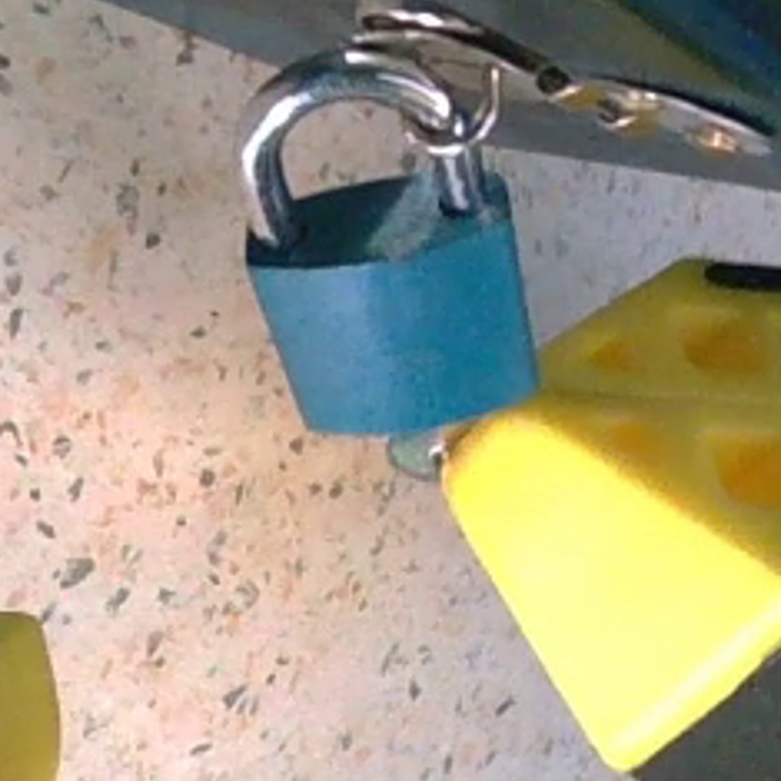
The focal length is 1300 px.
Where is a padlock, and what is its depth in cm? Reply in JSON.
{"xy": [387, 280], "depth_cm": 11.4}
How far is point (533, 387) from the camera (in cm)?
12.9
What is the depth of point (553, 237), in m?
0.219
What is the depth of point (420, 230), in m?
0.116
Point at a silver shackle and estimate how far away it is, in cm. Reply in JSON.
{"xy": [393, 81], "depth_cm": 10.7}
